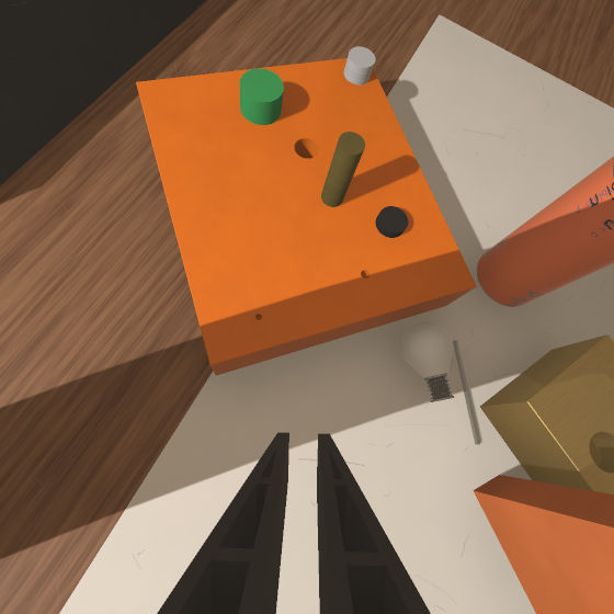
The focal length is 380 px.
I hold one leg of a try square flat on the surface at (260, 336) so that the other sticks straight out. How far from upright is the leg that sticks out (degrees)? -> 0
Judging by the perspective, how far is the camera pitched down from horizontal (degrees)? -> 70
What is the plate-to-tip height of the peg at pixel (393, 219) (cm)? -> 0.7
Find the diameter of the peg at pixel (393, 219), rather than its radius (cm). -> 2.2
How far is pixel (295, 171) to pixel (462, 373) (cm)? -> 19.4
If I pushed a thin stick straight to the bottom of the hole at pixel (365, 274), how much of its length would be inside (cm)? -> 0.5
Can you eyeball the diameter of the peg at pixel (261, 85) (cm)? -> 3.1
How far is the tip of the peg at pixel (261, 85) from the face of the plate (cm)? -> 2.1
